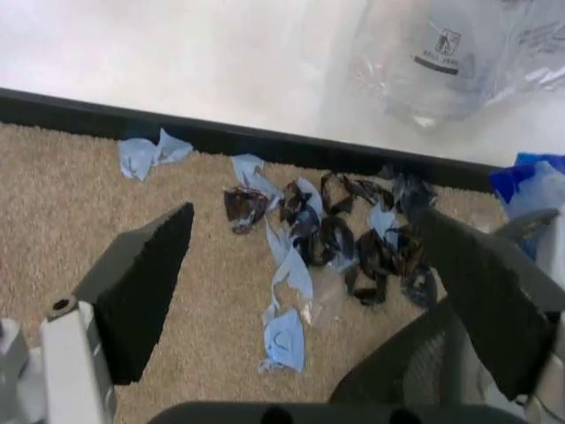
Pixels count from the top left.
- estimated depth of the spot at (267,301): 386 mm
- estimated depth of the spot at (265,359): 355 mm
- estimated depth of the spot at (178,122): 416 mm
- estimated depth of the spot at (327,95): 384 mm
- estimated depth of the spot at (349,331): 390 mm
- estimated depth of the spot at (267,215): 428 mm
